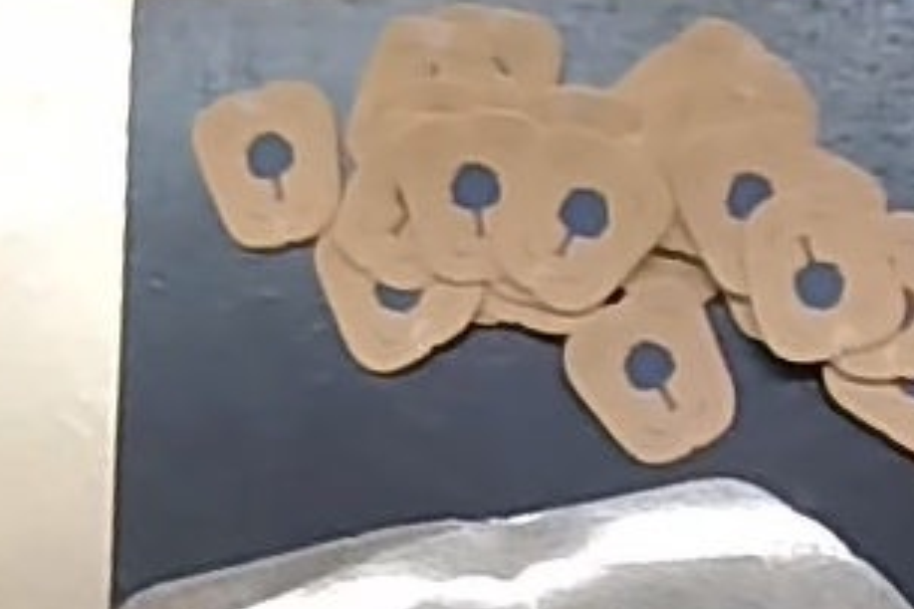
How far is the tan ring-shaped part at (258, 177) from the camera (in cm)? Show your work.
Edge pixels: (270, 83), (269, 253)
True size ≈ 4.1 cm
Size in the image = √((270 - 269)² + (253 - 83)²) = 170 px
Focal length ≈ 1720 px
Depth = focal length × true size / size in the image = 1720 × 4.1 / 170 = 41.5 cm
